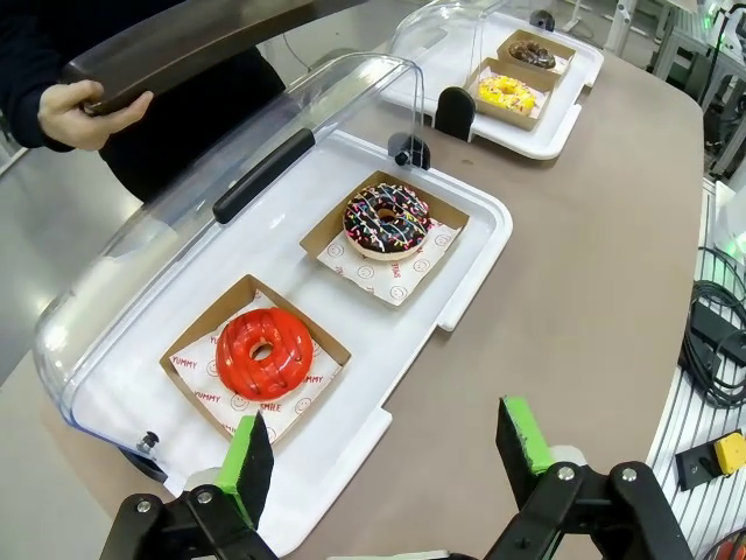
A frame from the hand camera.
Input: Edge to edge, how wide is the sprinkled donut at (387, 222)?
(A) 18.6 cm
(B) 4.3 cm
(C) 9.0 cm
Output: (C) 9.0 cm
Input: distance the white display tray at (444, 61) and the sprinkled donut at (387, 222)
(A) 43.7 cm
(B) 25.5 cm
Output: (B) 25.5 cm
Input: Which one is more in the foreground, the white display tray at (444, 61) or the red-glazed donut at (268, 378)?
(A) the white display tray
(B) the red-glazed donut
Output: (B) the red-glazed donut
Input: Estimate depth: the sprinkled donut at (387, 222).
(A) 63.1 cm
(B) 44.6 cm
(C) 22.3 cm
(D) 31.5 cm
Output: (B) 44.6 cm
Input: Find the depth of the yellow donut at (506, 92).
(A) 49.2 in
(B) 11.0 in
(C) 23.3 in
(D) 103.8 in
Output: (C) 23.3 in
